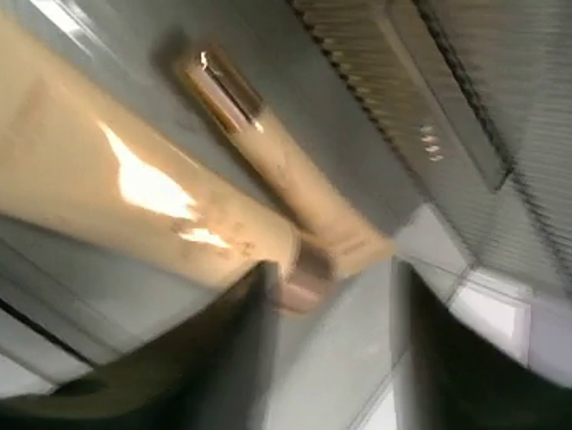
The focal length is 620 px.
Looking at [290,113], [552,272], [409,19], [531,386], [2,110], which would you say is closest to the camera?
[531,386]

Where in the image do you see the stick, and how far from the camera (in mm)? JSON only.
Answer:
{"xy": [268, 142], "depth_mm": 220}

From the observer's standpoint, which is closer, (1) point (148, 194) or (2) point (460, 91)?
(2) point (460, 91)

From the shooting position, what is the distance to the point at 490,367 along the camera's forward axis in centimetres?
8.3

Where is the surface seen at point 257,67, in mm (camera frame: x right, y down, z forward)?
(-10, -56, 237)

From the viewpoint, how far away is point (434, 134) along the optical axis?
0.180m

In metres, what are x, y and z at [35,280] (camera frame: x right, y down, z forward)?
(-0.080, 0.021, 0.210)

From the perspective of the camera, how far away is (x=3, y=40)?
7.20 inches

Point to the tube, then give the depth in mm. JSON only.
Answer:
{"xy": [59, 165], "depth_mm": 182}

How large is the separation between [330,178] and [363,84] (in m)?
0.087

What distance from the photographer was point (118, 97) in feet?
0.691

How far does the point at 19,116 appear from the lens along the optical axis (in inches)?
7.05

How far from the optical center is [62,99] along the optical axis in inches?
7.12

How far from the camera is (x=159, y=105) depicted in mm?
219

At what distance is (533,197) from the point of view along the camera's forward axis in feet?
0.562

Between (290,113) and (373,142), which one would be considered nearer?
(290,113)

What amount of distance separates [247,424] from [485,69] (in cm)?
9.4

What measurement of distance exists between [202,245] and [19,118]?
2.49 inches

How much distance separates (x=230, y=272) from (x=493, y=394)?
0.476 feet
